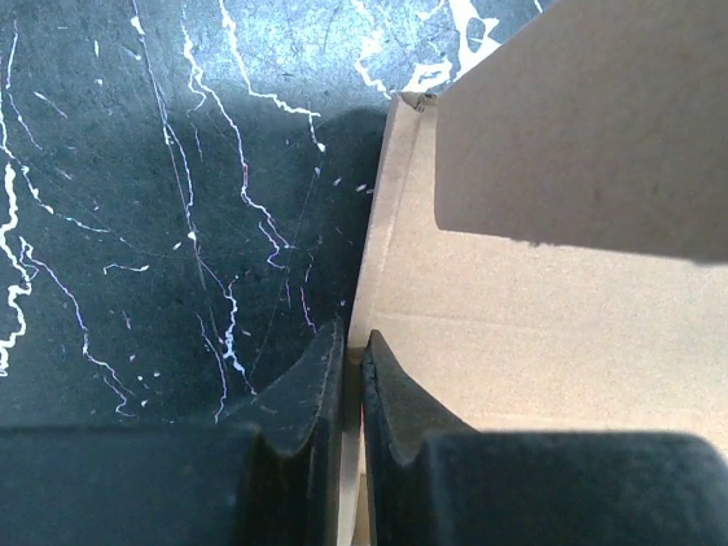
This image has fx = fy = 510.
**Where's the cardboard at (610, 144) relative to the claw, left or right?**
Right.

